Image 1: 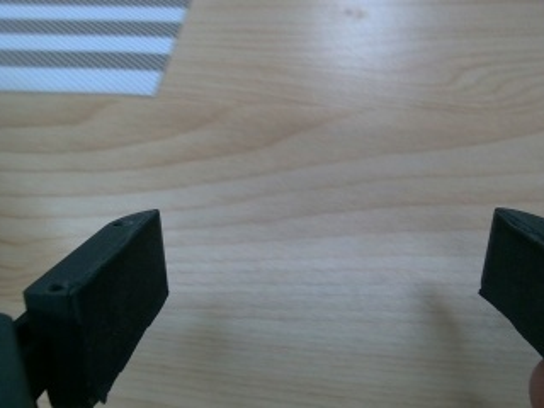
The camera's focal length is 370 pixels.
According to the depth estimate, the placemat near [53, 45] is 18.3 cm from the camera.
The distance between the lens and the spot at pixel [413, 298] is 11.2 cm.
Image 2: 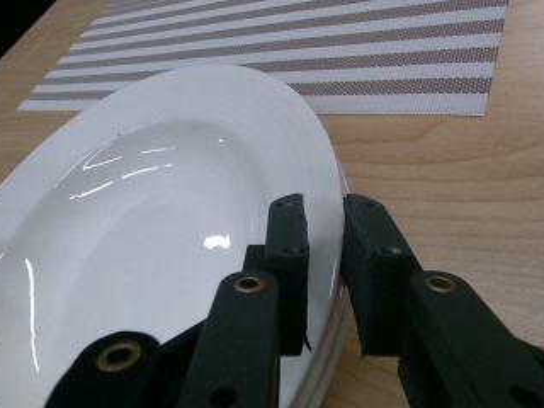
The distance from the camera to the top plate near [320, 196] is 10.4 cm.
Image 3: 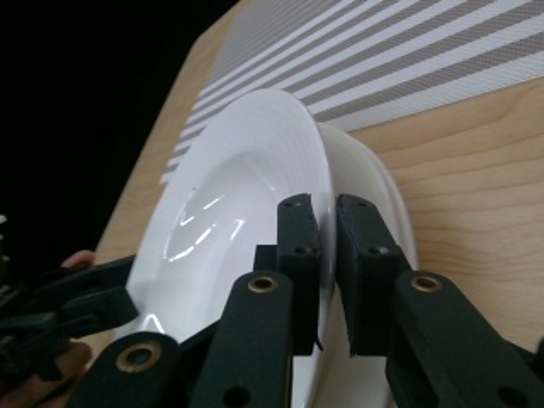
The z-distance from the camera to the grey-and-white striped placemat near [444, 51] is 20.1 cm.
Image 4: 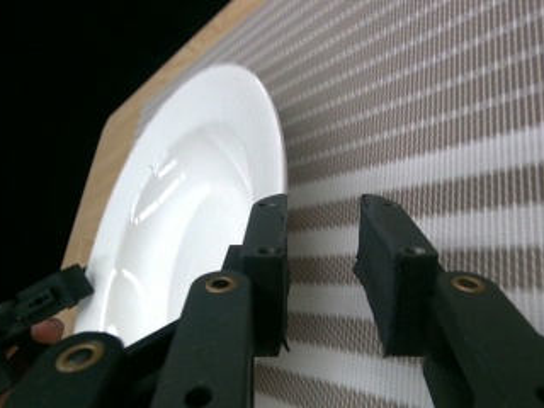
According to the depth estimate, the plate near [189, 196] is 24.0 cm from the camera.
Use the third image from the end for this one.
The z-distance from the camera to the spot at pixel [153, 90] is 20.0 cm.
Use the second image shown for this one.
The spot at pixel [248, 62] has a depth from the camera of 27.9 cm.
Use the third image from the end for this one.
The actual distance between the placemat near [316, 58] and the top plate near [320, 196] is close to 17.4 cm.
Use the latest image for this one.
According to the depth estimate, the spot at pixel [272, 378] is 15.2 cm from the camera.
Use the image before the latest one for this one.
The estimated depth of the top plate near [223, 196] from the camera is 21.6 cm.
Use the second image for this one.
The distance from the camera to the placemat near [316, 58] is 24.7 cm.
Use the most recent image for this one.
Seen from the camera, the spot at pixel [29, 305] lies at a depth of 24.3 cm.
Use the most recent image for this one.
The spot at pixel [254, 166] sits 16.0 cm from the camera.
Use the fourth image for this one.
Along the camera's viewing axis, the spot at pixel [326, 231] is 15.1 cm out.
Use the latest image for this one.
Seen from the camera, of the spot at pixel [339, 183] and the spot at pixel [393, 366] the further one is the spot at pixel [339, 183].
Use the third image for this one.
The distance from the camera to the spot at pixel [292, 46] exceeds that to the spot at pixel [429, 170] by 18.6 cm.
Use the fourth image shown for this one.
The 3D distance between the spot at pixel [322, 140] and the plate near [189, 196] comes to 10.6 cm.
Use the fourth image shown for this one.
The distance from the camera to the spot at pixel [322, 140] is 17.0 cm.
